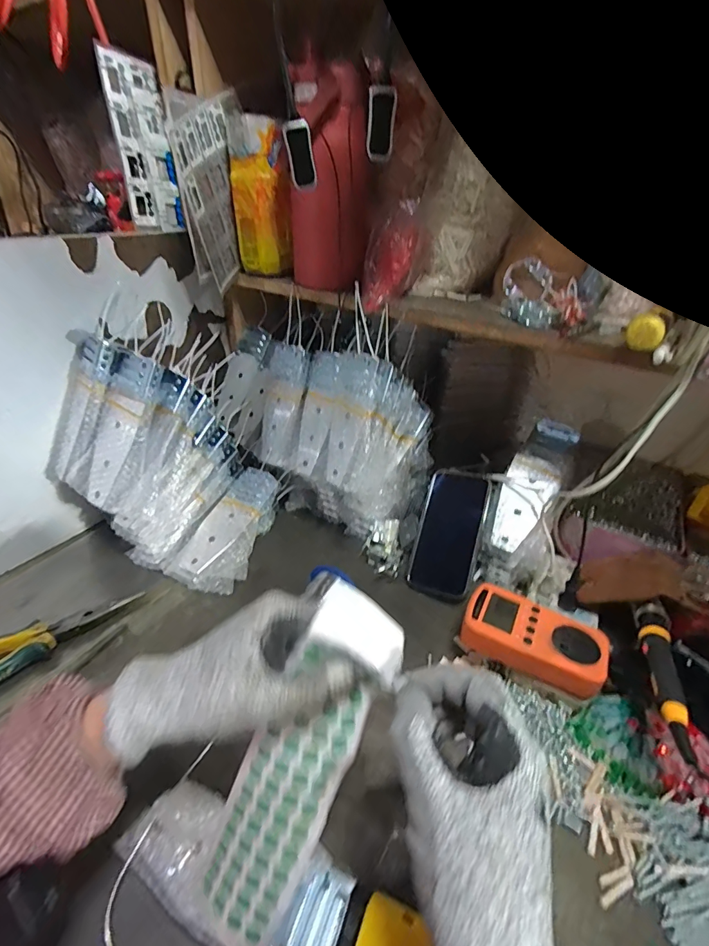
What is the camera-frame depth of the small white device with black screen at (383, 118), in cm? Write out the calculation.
Edge pixels: (383, 84), (379, 163)
True size across the line of sight: about 7.7 cm
Size in the image = sqrt((383 - 379)^2 + (163 - 84)^2) = 79 px
Focal length: about 410 px
Depth = focal length * true size / size in the image = 410 * 7.7 / 79 = 40.0 cm
